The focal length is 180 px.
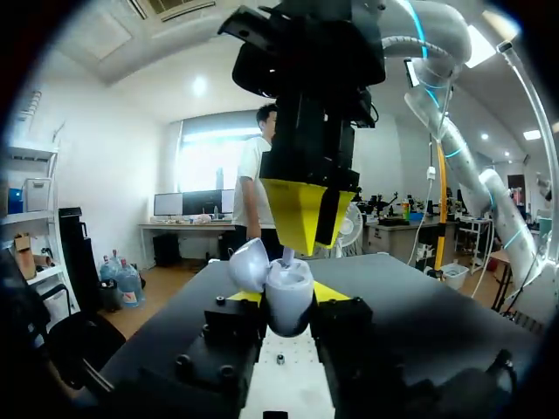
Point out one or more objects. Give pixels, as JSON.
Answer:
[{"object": "open earbud case", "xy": [278, 279]}]

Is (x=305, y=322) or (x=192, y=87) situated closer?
(x=305, y=322)

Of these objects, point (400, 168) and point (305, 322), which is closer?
point (305, 322)

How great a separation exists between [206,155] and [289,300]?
3.23m

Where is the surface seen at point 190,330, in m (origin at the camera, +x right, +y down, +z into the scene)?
(-0.167, 0.202, 0.238)

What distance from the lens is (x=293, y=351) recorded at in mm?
204

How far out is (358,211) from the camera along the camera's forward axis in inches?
46.24

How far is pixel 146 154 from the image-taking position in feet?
7.08

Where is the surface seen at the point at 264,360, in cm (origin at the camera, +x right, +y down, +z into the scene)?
(-3.1, 19.4, 18.5)

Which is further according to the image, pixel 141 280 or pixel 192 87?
pixel 192 87

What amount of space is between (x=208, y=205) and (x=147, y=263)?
56.03 inches

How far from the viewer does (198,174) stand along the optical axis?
2.83 metres

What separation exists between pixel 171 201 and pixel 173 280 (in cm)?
109.0

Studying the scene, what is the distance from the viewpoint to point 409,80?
1607mm

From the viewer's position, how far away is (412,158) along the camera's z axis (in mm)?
2686

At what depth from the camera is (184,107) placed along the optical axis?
2.20 m

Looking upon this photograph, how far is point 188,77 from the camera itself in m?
1.55

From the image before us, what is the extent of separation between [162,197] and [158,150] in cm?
98.1
